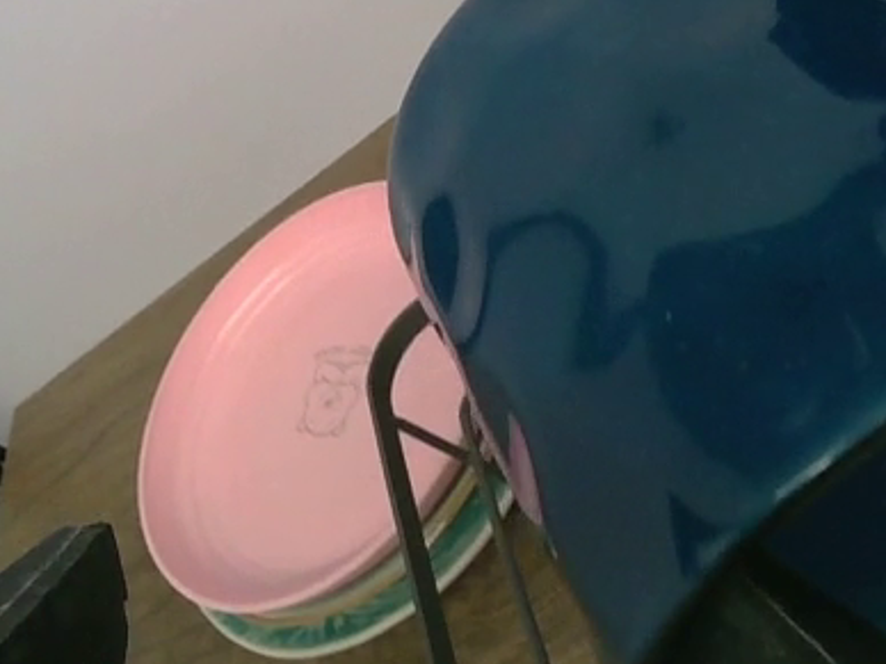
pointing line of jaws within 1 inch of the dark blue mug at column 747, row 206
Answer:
No.
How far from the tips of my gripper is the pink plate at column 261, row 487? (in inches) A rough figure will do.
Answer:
About 12 inches.
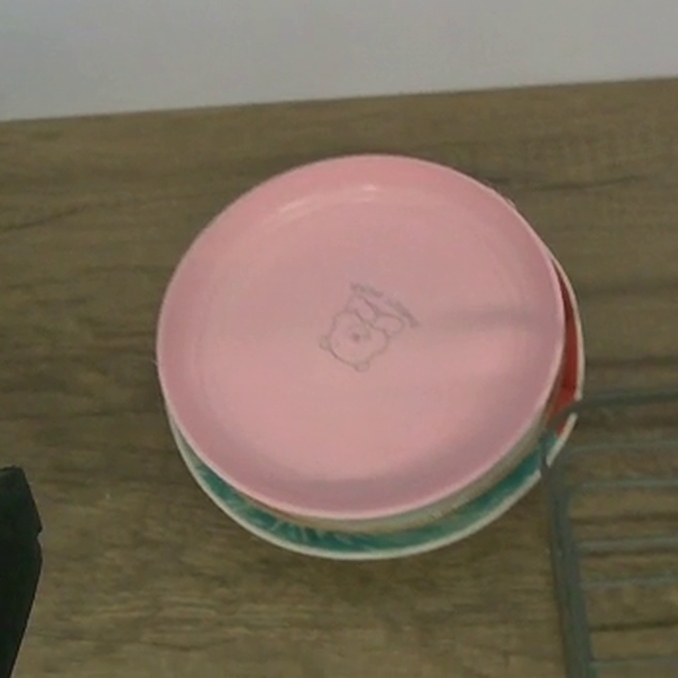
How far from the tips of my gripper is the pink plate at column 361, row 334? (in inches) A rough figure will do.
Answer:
About 12 inches.
